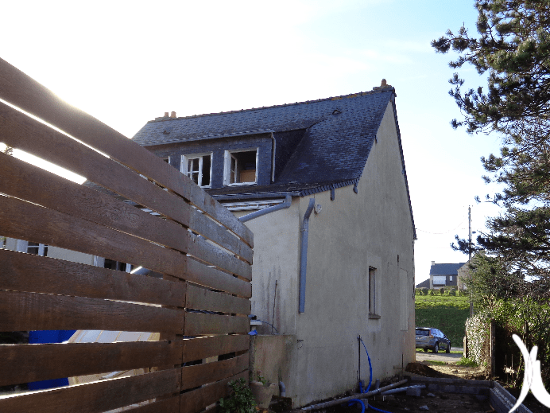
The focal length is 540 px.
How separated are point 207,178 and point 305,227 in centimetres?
565

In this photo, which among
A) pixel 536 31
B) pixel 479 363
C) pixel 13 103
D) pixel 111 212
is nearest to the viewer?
pixel 13 103

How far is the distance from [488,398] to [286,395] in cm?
551

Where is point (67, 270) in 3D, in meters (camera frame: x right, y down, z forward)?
(-0.92, 0.28, 2.42)

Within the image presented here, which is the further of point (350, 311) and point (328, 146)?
point (328, 146)

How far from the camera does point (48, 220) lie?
2316 mm

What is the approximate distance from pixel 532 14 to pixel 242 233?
7333mm

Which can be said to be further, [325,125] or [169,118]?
[169,118]

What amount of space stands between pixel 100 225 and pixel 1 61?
0.87 meters

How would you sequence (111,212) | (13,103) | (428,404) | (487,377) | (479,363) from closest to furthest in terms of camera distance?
(13,103)
(111,212)
(428,404)
(487,377)
(479,363)

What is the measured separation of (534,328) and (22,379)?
9.89 meters

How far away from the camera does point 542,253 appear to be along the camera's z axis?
9.92 meters

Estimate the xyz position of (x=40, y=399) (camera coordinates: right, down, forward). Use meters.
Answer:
(-0.94, 0.78, 2.20)

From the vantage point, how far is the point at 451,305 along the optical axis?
163 ft

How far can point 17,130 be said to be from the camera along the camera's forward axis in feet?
7.29

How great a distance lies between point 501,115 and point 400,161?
717 cm

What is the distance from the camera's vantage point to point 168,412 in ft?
10.7

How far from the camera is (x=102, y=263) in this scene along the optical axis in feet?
38.5

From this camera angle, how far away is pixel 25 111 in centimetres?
231

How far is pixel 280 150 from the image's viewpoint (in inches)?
508

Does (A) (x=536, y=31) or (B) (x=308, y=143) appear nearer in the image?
(A) (x=536, y=31)

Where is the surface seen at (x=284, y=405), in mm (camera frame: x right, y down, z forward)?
(123, 2627, 7069)

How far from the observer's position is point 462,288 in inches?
2554
